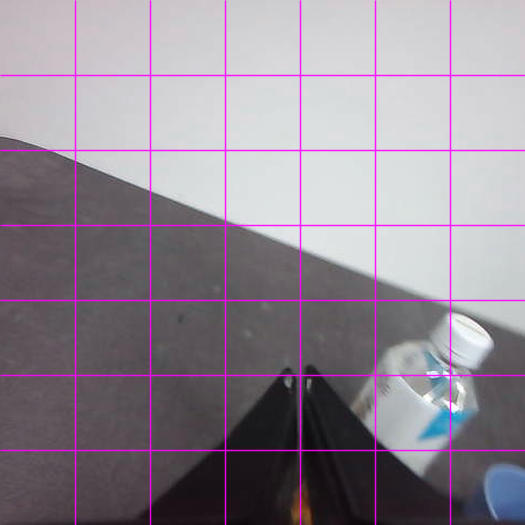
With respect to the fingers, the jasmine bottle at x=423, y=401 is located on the right.
